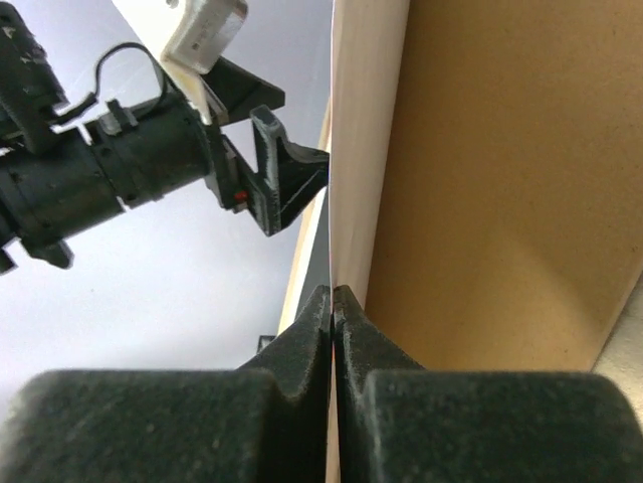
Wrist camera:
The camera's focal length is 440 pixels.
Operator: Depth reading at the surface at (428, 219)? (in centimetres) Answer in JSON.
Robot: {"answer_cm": 23}
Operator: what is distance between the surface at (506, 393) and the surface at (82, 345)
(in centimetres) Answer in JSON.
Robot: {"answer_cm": 60}
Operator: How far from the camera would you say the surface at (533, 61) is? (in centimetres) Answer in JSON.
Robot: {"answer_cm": 16}
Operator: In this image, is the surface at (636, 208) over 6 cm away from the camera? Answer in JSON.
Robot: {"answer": true}
